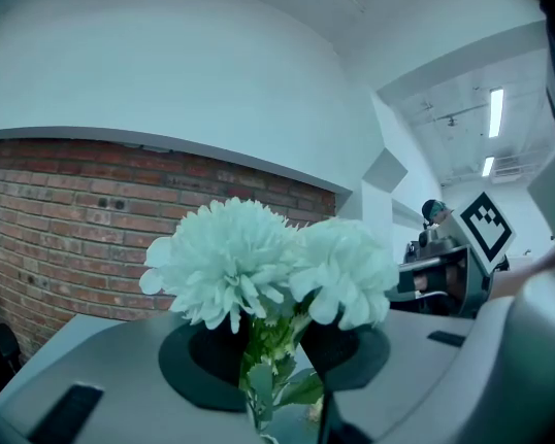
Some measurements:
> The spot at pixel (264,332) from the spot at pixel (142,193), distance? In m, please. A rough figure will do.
0.63
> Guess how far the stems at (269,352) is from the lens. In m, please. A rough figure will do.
0.08
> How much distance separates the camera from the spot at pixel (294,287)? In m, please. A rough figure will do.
0.07
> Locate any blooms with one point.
(248,266)
